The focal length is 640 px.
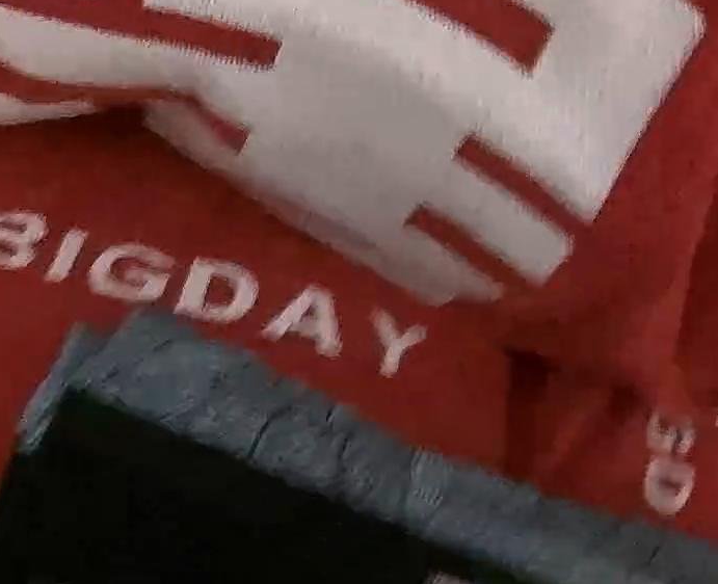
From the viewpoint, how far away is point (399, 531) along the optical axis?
18.4 cm

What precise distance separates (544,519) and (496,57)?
0.149m

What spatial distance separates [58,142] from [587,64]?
19.7 cm

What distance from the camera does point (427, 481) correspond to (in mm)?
190

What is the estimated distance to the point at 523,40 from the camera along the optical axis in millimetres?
175

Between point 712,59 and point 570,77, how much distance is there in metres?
0.050

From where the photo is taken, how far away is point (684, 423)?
0.316 meters

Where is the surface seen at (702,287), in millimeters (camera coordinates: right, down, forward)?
(138, -8, 233)

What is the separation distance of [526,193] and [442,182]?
0.089 ft

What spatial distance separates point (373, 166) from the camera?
0.666 ft

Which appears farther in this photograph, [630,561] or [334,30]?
[630,561]

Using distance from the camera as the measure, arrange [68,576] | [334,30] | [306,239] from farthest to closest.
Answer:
[306,239]
[334,30]
[68,576]

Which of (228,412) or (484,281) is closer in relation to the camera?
(228,412)

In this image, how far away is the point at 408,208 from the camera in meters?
0.215

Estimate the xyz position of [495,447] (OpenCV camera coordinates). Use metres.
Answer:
(0.060, 0.065, 0.269)

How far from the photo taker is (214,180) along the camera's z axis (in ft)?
0.848

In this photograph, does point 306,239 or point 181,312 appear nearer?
point 181,312

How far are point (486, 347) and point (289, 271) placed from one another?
0.325 feet

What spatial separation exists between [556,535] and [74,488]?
0.159m

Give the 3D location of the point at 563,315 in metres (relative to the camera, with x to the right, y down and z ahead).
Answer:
(0.081, 0.007, 0.245)

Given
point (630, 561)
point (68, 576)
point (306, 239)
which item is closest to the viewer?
point (68, 576)

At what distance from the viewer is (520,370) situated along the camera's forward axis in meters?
0.301

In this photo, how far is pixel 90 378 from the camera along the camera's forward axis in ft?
0.554
